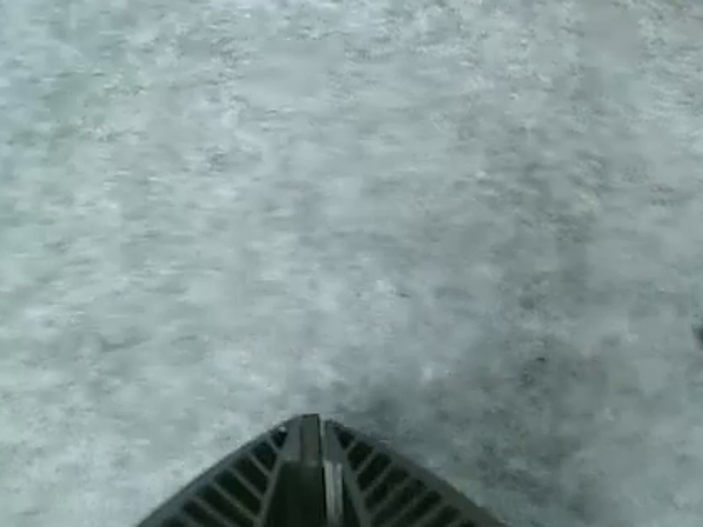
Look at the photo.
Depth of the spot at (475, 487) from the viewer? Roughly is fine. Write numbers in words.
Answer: Fifteen centimetres.
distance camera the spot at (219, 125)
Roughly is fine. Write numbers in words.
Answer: Seventeen centimetres.
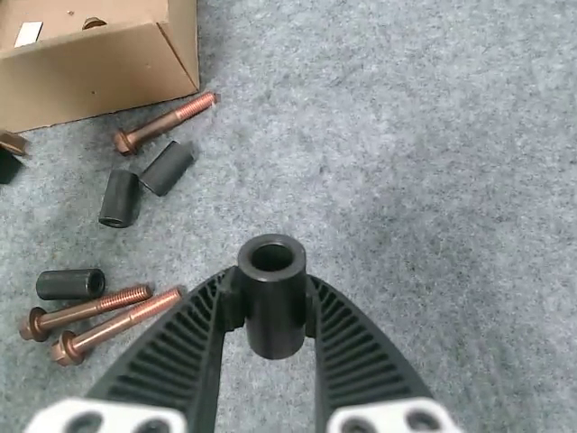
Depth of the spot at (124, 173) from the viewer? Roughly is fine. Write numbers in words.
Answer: Twenty-six centimetres.
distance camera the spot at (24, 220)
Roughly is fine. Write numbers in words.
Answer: Twenty-eight centimetres.
